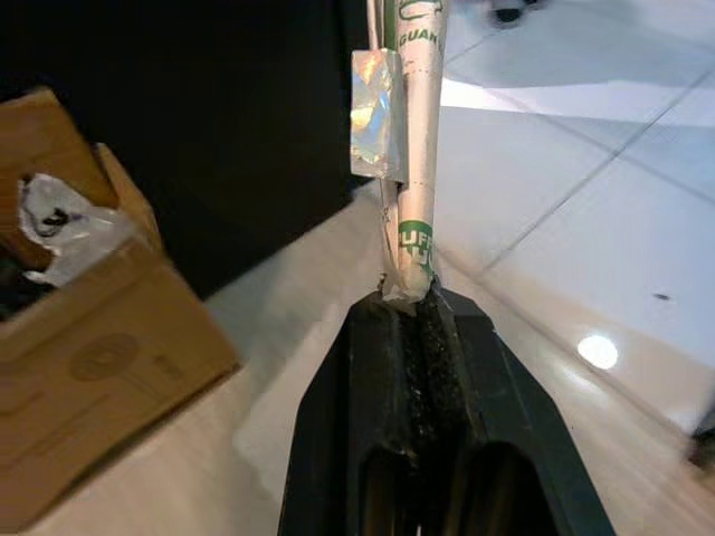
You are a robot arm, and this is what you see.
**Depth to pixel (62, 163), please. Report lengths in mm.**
545

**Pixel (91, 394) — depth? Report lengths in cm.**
58.6

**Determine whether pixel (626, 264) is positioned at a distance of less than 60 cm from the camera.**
No.

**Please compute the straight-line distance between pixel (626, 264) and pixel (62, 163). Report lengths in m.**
0.945

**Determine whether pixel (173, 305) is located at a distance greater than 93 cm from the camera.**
No.

